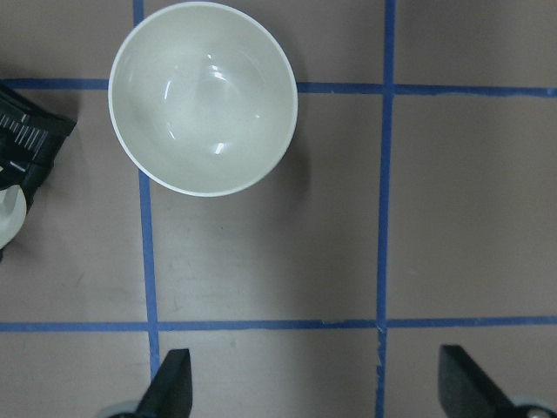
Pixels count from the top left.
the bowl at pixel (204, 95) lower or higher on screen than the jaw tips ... Higher.
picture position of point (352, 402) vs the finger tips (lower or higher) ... Lower.
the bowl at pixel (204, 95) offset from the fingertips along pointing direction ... 244 millimeters.
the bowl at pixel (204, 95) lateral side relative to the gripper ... Left.
